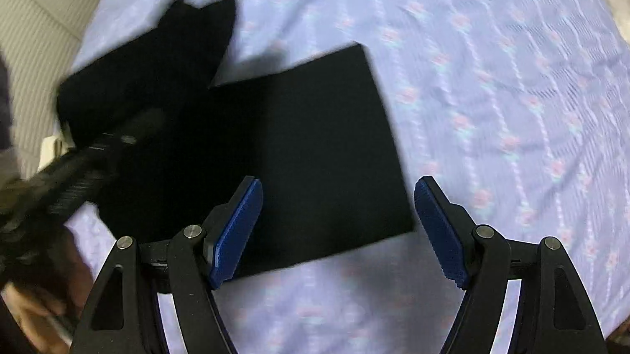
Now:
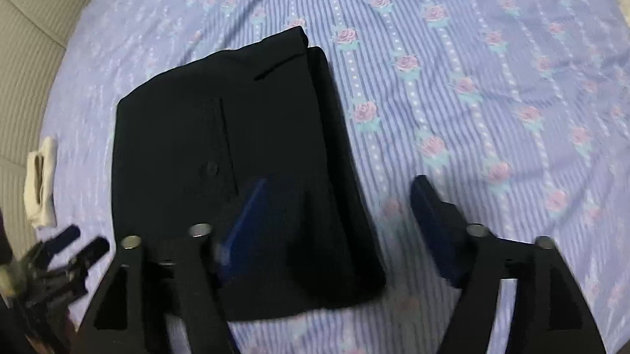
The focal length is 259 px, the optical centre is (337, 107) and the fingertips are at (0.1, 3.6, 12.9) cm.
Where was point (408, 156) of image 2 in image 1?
[442, 129]
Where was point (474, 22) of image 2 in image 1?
[490, 29]
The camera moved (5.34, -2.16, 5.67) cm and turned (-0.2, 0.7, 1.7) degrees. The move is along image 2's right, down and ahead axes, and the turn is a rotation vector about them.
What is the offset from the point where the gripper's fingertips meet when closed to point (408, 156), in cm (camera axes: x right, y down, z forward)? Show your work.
In image 1: (442, 129)
Lens distortion: too large to triangulate
Depth ≈ 20.9 cm
Right of the camera ≈ 6.0 cm
Down from the camera ≈ 4.1 cm
Offset = (right, down, depth) - fingertips = (6.0, 4.1, 20.9) - (0.1, 3.6, 12.9) = (5.9, 0.5, 8.0) cm
If I closed now, would that point be between the fingertips? no
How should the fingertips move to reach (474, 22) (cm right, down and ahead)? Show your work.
In image 1: (490, 29)
Lens distortion: too large to triangulate
Depth ≈ 23.7 cm
Right of the camera ≈ 14.7 cm
Down from the camera ≈ -9.0 cm
Offset = (right, down, depth) - fingertips = (14.7, -9.0, 23.7) - (0.1, 3.6, 12.9) = (14.6, -12.6, 10.8) cm
If I closed now, would that point be between the fingertips? no
